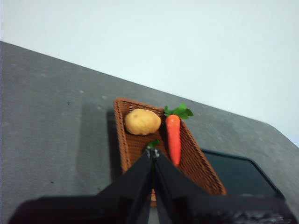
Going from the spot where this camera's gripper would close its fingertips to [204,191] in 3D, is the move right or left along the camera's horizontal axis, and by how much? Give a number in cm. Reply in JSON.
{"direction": "right", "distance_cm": 1.9}

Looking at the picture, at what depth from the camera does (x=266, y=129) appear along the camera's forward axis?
1063 mm

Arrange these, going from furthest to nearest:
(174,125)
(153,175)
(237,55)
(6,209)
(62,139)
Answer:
(237,55)
(174,125)
(62,139)
(6,209)
(153,175)

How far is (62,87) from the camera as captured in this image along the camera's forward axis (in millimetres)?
565

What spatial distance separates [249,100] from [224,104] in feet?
0.445

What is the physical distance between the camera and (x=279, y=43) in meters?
0.895

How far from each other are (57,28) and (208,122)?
0.608 meters

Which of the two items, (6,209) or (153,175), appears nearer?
(153,175)

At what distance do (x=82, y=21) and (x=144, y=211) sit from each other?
0.689m

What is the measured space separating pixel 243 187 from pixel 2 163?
1.668 ft

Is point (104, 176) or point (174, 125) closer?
point (104, 176)

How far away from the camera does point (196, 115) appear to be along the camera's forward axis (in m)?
0.827

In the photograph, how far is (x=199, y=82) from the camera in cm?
91.0

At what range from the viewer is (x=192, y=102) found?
942mm

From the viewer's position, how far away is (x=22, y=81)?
50.9cm

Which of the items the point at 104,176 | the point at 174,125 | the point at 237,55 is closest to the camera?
the point at 104,176

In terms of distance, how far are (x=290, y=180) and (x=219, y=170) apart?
0.313 meters

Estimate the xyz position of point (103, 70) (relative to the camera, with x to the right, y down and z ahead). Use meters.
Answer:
(-0.180, -0.150, 0.774)

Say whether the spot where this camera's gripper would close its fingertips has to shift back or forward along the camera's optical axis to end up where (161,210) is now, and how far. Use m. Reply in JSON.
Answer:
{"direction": "back", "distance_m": 0.025}

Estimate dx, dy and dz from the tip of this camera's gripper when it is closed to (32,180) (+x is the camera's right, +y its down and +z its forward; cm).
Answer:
(-17.7, 7.0, 18.6)

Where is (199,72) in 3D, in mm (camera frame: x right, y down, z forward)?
(194, -167, 880)

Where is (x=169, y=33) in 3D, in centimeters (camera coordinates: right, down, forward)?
(5.8, -28.2, 75.7)

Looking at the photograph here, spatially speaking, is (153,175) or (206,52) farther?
(206,52)

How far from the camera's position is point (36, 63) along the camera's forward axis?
616mm

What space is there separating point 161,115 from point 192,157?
0.490ft

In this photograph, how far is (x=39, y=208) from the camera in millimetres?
53

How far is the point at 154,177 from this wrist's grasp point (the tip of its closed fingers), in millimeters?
12
